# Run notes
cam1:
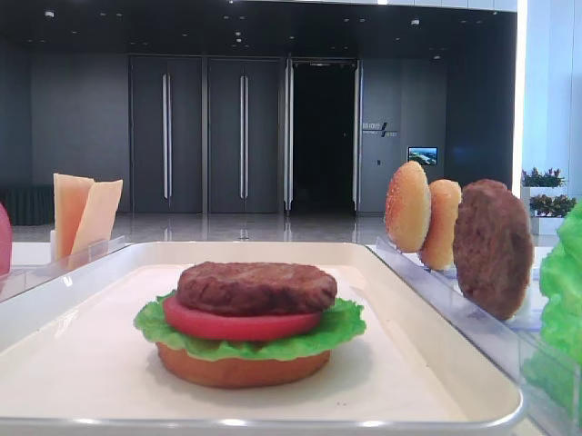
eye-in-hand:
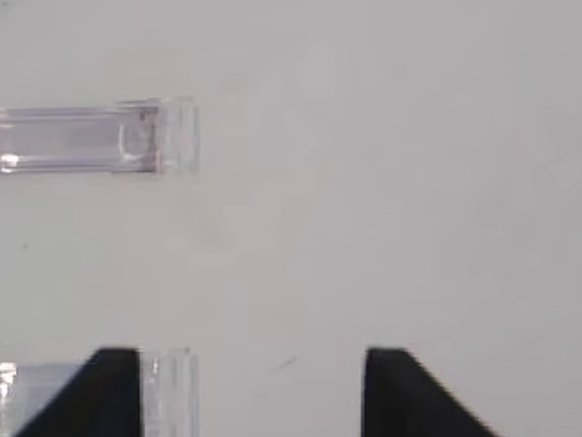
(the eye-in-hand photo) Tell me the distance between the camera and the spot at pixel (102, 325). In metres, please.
approx. 0.340 meters

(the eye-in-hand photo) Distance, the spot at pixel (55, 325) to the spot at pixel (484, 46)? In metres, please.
approx. 0.242 meters

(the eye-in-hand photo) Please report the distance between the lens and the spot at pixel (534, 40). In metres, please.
approx. 0.438 meters

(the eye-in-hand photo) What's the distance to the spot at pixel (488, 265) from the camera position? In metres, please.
approx. 0.365 meters

